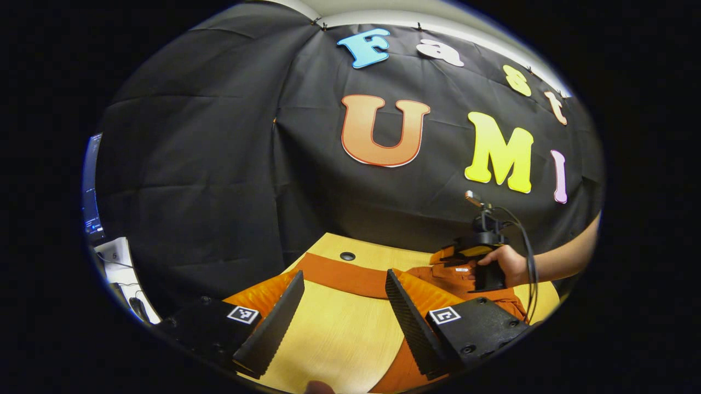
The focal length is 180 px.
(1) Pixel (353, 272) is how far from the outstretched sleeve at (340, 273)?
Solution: Looks like 0.040 m.
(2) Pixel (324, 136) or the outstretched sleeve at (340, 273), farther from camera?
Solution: Pixel (324, 136) is more distant.
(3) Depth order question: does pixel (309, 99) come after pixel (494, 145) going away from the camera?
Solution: yes
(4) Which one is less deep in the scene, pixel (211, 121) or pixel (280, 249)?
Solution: It looks like pixel (211, 121) is nearer.
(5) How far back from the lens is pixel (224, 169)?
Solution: Around 0.510 m.
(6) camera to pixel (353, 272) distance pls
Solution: Looks like 0.480 m.
